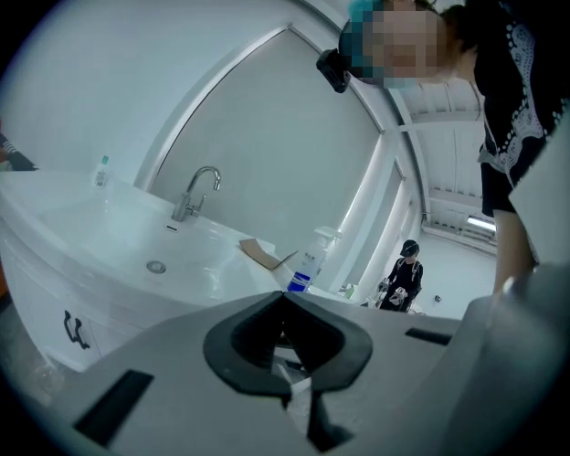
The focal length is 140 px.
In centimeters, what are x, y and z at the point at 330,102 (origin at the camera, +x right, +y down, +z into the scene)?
(42.2, -116.9, 97.5)

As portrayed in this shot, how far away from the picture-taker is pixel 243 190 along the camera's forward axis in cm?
87.1

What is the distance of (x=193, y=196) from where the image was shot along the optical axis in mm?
725

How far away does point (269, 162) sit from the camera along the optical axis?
2.950 ft

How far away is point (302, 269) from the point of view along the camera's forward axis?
405mm

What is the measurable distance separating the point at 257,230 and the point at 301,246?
0.472m

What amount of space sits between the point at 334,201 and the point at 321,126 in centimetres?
71.2

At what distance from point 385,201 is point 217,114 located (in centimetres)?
228.0

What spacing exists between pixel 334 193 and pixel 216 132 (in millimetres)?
1117

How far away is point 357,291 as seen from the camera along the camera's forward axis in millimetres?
1905

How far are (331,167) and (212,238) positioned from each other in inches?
44.95

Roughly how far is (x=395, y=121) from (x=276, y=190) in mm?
1949

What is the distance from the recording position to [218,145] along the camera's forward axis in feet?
2.336

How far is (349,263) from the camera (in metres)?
1.390

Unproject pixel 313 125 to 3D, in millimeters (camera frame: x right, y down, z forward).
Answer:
(240, -856, 974)

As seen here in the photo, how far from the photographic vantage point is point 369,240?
1826 millimetres

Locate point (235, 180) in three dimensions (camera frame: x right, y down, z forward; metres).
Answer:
(-0.320, -0.305, 0.826)

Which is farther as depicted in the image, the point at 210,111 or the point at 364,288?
the point at 364,288

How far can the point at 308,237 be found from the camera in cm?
126.9

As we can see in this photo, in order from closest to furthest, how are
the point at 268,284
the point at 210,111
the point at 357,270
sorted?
the point at 268,284 → the point at 210,111 → the point at 357,270

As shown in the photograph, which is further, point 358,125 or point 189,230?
point 358,125

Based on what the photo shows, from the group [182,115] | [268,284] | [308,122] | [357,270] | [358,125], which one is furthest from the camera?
[357,270]

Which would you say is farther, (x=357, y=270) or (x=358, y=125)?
(x=357, y=270)
